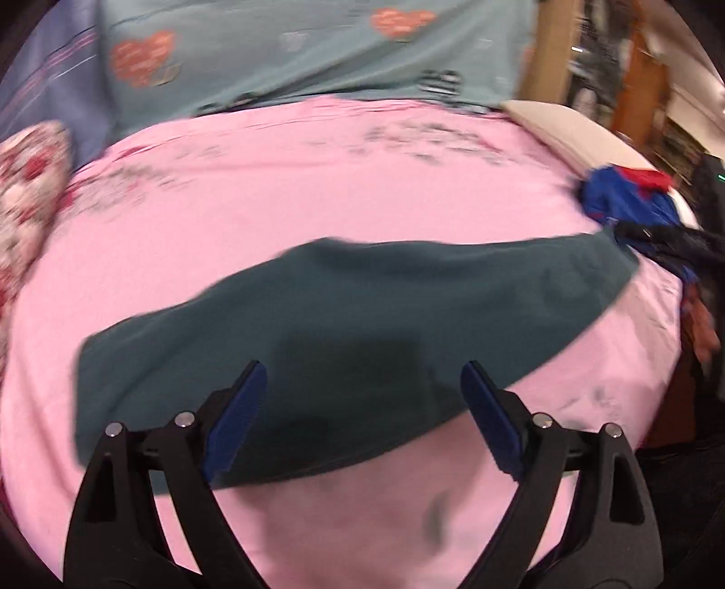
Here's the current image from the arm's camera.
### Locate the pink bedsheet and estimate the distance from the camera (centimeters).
(316, 181), 32.5 cm

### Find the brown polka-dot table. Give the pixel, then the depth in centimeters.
This photo doesn't show any brown polka-dot table.

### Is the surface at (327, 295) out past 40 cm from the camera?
No.

